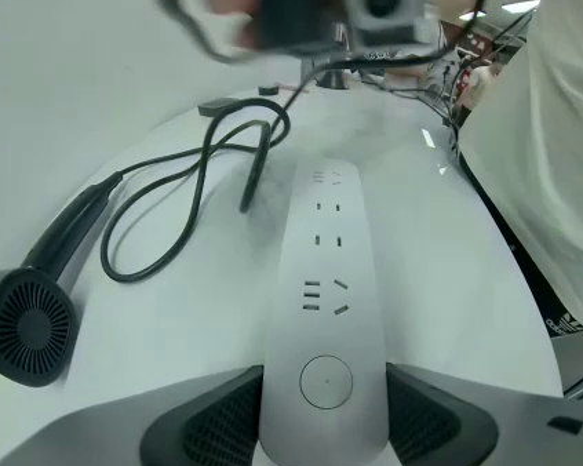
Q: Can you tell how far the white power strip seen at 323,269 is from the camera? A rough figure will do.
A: Maybe 116 mm.
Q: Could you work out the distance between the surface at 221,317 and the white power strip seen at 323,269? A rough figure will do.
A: 68 mm
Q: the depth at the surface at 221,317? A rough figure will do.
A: It's about 118 mm away.
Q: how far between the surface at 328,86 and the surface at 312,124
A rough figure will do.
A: That's roughly 315 mm.
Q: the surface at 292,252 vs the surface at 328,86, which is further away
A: I'd go with the surface at 328,86.
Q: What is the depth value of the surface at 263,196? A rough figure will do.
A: Approximately 190 mm.
